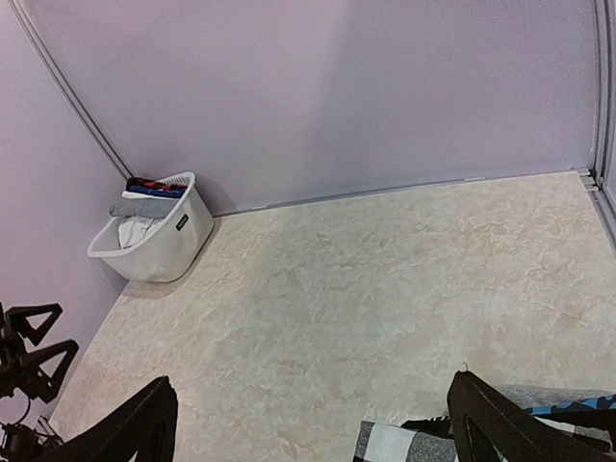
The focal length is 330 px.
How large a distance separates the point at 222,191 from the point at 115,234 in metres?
0.37

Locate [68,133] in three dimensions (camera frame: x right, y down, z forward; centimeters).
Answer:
(-68.2, -27.3, 73.1)

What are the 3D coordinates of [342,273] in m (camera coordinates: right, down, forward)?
(0.055, 0.075, 0.550)

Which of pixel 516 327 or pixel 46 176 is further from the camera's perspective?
pixel 46 176

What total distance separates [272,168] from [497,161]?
482 millimetres

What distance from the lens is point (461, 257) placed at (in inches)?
18.40

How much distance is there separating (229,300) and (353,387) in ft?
1.04

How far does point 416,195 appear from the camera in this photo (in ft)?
2.01

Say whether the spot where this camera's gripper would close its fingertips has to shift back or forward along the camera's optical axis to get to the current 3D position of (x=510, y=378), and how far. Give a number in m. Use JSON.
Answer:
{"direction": "forward", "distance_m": 0.216}

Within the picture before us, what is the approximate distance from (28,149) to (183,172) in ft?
1.48

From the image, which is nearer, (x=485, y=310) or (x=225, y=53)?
(x=485, y=310)

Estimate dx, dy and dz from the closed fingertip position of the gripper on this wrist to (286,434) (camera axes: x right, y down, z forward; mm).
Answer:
(-32, 218, 282)

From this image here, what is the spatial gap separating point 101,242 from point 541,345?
1.02 meters

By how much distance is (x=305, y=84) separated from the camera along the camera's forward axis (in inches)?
22.31

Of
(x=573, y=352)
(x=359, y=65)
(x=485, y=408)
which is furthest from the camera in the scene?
(x=359, y=65)

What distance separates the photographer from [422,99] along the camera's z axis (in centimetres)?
51.9

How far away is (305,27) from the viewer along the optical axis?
48.8cm

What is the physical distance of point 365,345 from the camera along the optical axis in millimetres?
434

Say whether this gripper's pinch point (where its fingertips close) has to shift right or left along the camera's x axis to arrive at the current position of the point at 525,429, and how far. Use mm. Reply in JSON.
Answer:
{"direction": "right", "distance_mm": 49}

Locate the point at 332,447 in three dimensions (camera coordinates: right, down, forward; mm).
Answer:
(28, 266, 341)

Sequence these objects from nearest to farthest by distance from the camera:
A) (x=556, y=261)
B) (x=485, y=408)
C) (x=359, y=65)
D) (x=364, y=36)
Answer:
(x=485, y=408) < (x=556, y=261) < (x=364, y=36) < (x=359, y=65)

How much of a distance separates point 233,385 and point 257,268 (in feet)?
0.82

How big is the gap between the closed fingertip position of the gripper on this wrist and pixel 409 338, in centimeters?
35.8

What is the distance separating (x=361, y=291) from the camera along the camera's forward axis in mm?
507

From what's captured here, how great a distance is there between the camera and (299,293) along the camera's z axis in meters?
0.56

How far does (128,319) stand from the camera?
713 millimetres

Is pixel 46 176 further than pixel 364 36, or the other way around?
pixel 46 176
